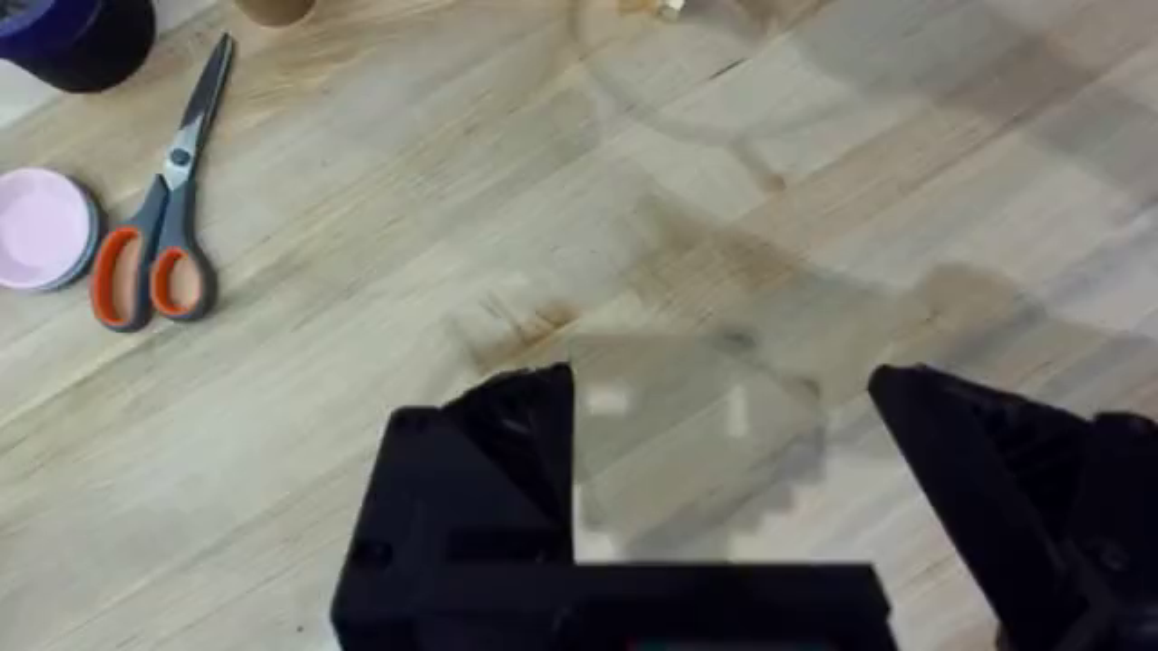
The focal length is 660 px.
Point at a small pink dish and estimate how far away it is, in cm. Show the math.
Location: (40, 225)
Edge pixels: (52, 170), (52, 290)
Apparent span = 290 - 170 = 120 px
True span ~ 7.8 cm
Depth = focal length * true span / apparent span = 660 * 7.8 / 120 = 42.9 cm
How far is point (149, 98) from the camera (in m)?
0.450
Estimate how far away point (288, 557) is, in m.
0.417
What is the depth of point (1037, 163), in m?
0.431
